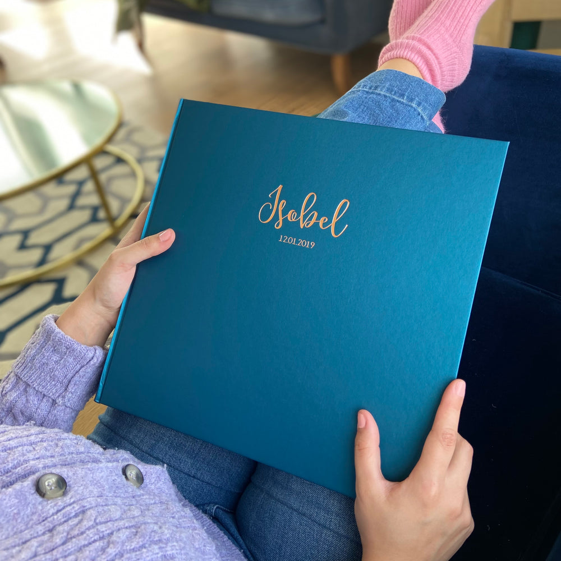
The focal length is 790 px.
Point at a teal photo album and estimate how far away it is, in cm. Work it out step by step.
Position in the image: (303, 285)
Edges: (157, 422), (480, 139)
Apparent span = √((480 - 157)² + (422 - 139)²) = 429 px
Physical span ≈ 35.0 cm
Distance = focal length × physical span / apparent span = 790 × 35.0 / 429 = 64.5 cm
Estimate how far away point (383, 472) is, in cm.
61.8
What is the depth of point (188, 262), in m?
0.691
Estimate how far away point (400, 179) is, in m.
0.621
